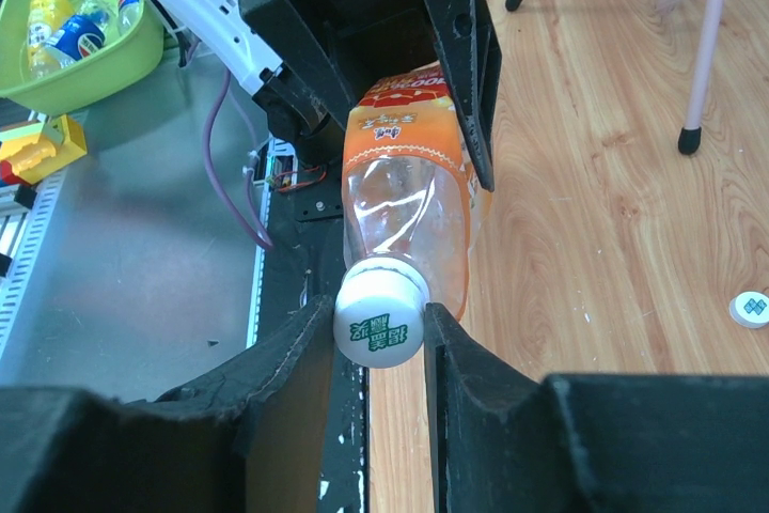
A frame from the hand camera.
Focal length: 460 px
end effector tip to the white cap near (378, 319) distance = 1.0 cm
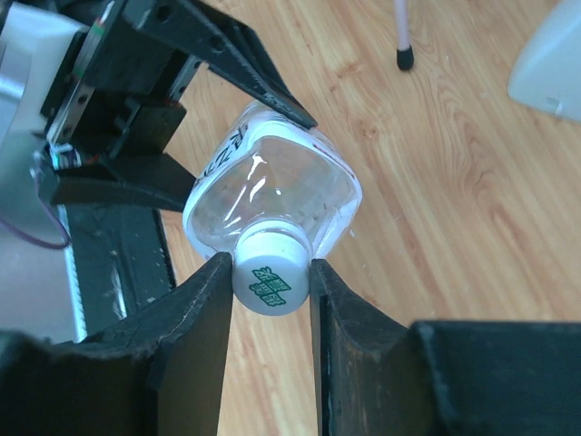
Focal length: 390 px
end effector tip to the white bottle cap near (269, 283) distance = 1.2 cm
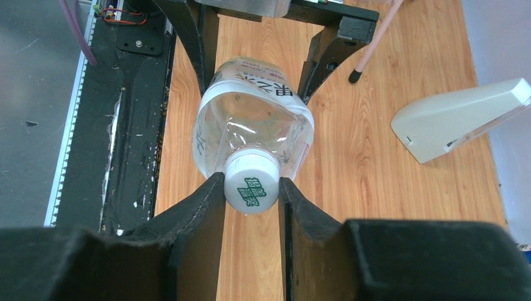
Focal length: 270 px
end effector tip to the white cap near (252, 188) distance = 0.9 cm
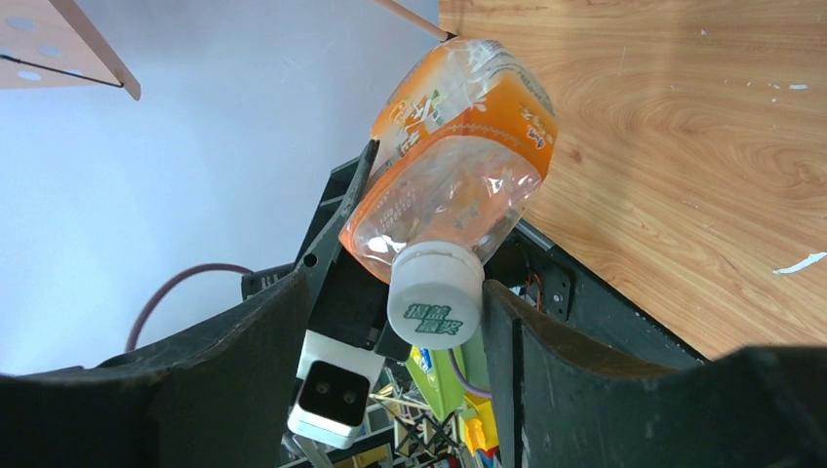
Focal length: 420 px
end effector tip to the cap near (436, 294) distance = 2.1 cm
